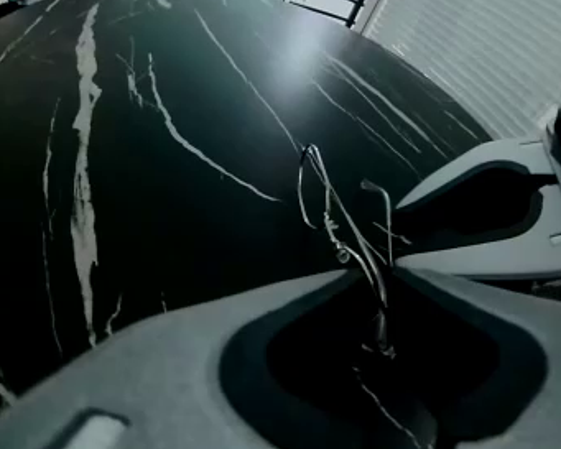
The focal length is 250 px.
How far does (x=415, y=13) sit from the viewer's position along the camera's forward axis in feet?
1.436

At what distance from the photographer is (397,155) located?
23.9 centimetres

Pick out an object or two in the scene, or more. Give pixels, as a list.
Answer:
- black marble table [99, 147]

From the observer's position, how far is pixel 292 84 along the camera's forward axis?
0.849 feet

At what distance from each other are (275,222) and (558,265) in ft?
0.522

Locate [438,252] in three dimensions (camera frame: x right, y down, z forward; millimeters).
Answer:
(79, 19, 114)

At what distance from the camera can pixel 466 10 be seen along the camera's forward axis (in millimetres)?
314

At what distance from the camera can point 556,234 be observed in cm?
6.8

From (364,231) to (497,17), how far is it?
576 millimetres

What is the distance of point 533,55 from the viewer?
229 mm

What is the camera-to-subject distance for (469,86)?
384mm

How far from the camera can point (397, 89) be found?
32.9 cm

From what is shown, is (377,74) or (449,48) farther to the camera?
(449,48)

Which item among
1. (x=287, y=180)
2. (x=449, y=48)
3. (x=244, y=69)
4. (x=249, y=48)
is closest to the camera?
(x=287, y=180)

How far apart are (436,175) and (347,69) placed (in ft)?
0.878

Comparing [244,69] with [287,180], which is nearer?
[287,180]

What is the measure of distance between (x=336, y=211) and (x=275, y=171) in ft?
0.182

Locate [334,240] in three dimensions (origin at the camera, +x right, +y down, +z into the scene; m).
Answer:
(0.037, 0.012, 0.174)
